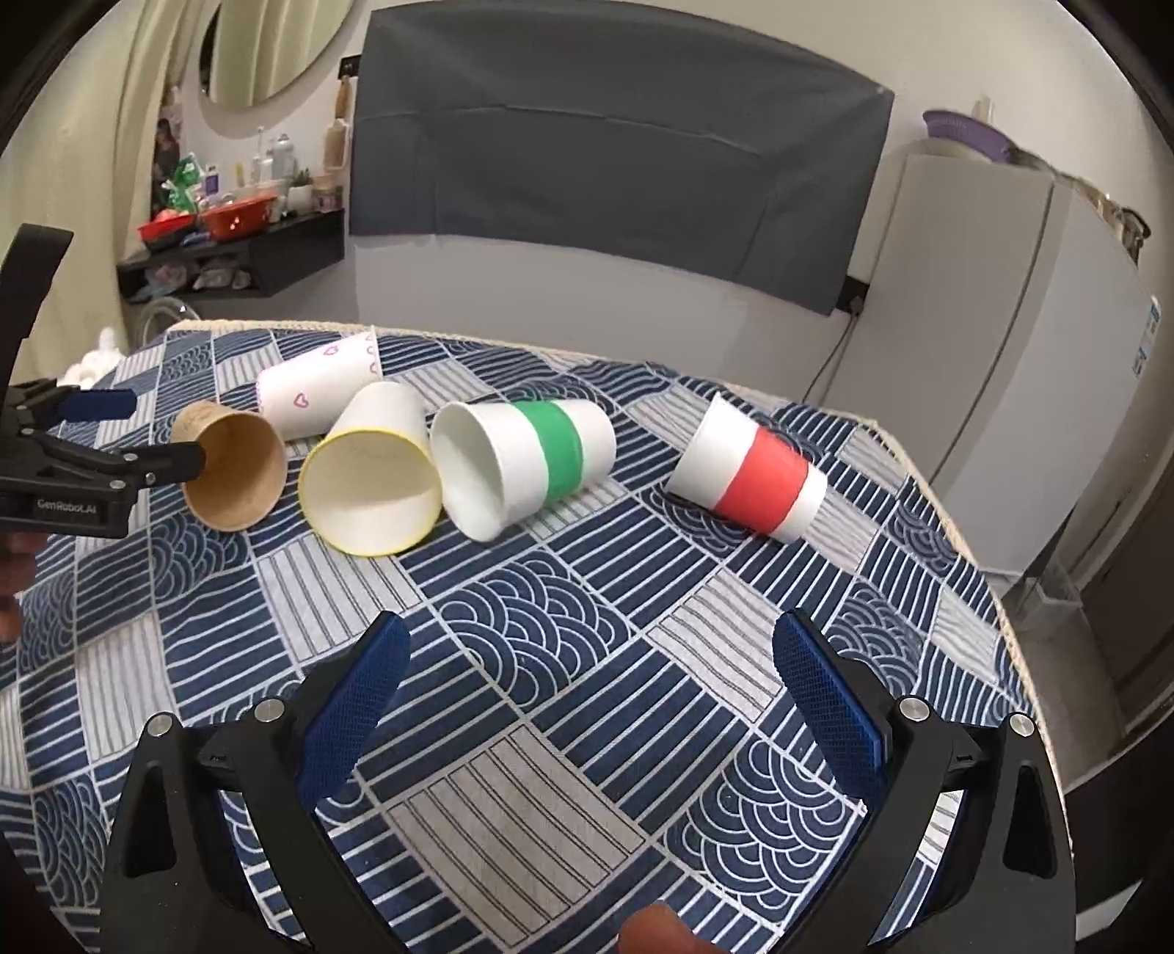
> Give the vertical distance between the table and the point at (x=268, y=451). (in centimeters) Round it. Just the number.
3
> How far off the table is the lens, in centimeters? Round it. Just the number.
19
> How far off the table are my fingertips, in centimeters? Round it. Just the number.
8
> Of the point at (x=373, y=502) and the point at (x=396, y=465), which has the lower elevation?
point at (x=373, y=502)
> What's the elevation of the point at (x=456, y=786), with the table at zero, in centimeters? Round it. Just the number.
0
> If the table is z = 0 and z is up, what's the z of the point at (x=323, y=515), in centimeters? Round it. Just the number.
2
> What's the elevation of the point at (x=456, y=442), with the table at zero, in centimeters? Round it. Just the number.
4
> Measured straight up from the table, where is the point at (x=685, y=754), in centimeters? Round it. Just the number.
0
